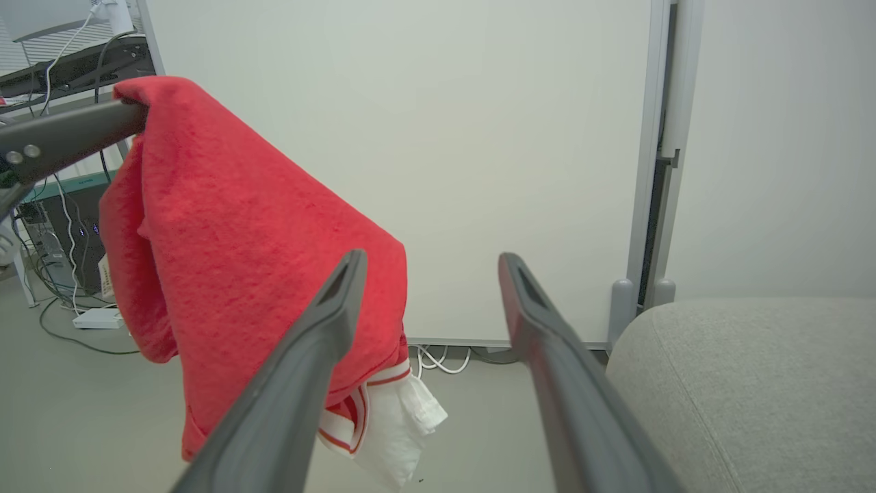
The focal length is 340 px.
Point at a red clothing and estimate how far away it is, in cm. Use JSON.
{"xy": [229, 233], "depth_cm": 14.2}
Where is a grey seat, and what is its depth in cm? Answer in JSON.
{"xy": [743, 374], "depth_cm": 29.4}
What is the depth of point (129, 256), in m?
0.147
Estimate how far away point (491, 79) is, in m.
0.596
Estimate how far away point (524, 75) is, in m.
0.583
